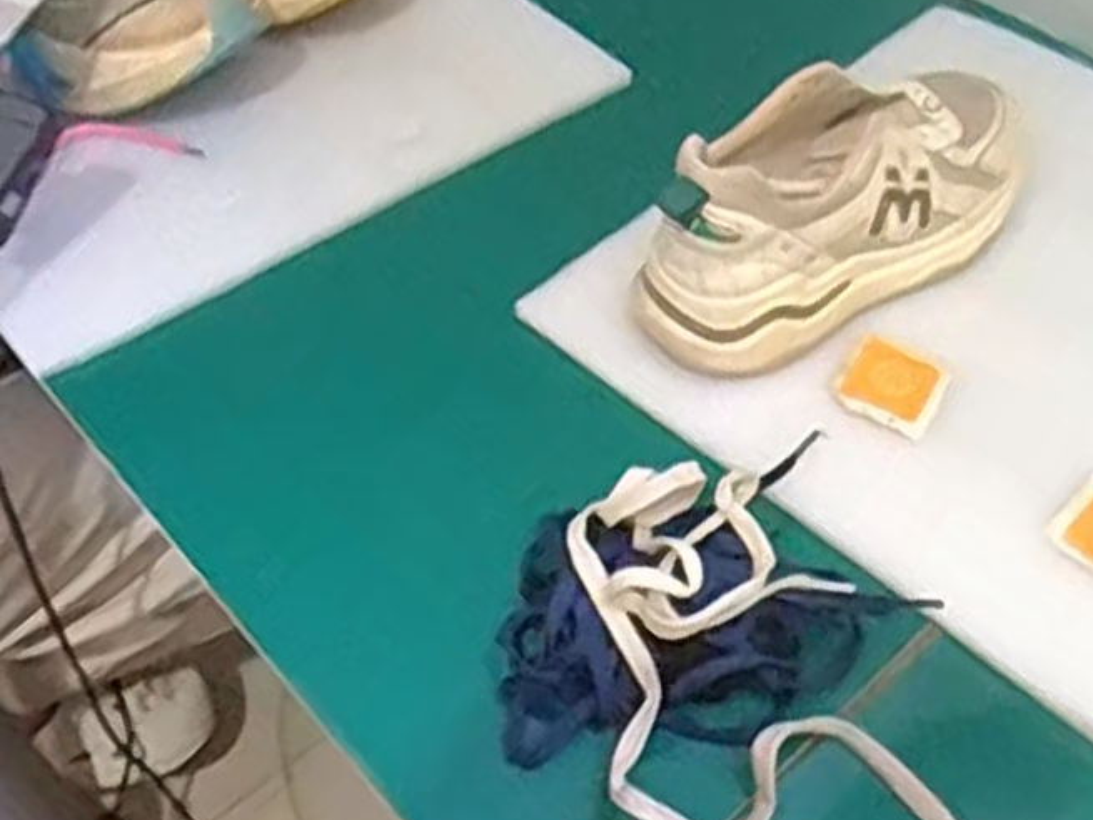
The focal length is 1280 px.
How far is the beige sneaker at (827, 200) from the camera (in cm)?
62.5
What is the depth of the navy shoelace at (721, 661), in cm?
52.0
